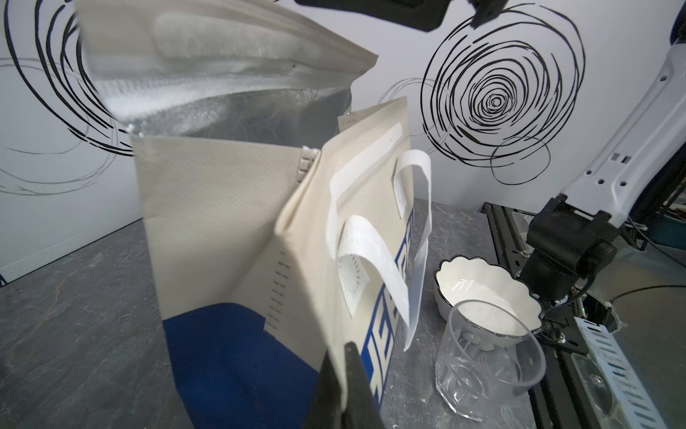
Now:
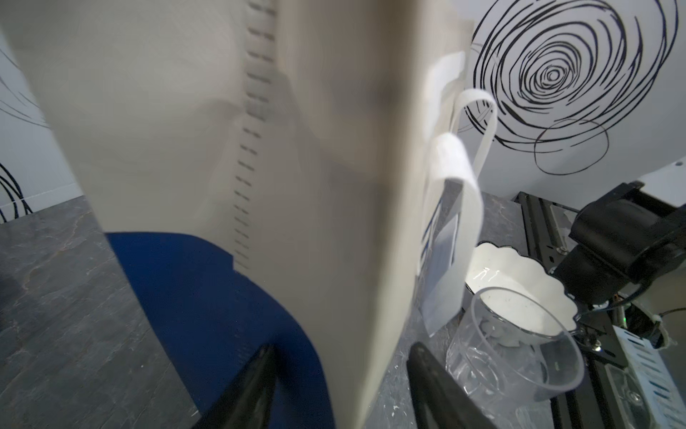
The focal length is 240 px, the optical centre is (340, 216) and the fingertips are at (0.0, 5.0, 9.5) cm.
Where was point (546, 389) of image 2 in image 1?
[521, 386]
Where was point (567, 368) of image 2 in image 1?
[535, 363]
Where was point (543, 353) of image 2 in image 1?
[517, 352]
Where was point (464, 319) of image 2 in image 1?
[445, 332]
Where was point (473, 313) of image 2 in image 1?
[451, 327]
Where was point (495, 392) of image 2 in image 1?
[480, 397]
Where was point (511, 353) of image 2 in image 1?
[490, 357]
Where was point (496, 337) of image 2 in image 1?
[476, 343]
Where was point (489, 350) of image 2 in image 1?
[469, 360]
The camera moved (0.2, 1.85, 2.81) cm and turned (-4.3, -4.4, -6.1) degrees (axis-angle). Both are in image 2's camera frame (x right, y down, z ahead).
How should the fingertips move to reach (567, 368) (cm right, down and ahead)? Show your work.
Same point in image 1: (535, 363)
Lens distortion: small
With the camera's turn undone = (535, 363) rotated by (4.3, 4.4, 6.1) degrees = (541, 369)
Disparity in x = 541 - 567 = -26 px
Pixels from centre = 541 - 340 = 201 px
Depth = (focal length × move right - pixels from centre × move ahead) / disparity = (240 × 0.2 - 201 × 2.81) / (-26) = (48 - 564.81) / (-26) = -516.81 / (-26) = 19.9 cm
Right of the camera ≈ 19.0 cm
Down from the camera ≈ 11.8 cm
Offset = (right, down, depth) - fingertips = (19.0, 11.8, 19.9) - (0.0, 5.0, 9.5) = (19.0, 6.8, 10.4) cm
Between the fingers? no
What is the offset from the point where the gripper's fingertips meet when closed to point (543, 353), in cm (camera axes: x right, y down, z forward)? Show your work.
Same point in image 1: (517, 352)
Lens distortion: small
With the camera's turn undone = (517, 352) rotated by (4.3, 4.4, 6.1) degrees = (523, 355)
Disparity in x = 523 - 543 = -20 px
Pixels from centre = 523 - 340 = 183 px
Depth = (focal length × move right - pixels from centre × move ahead) / disparity = (240 × 0.2 - 183 × 2.81) / (-20) = (48 - 514.23) / (-20) = -466.23 / (-20) = 23.3 cm
Right of the camera ≈ 19.8 cm
Down from the camera ≈ 12.4 cm
Offset = (right, down, depth) - fingertips = (19.8, 12.4, 23.3) - (0.0, 5.0, 9.5) = (19.8, 7.4, 13.8) cm
Between the fingers? no
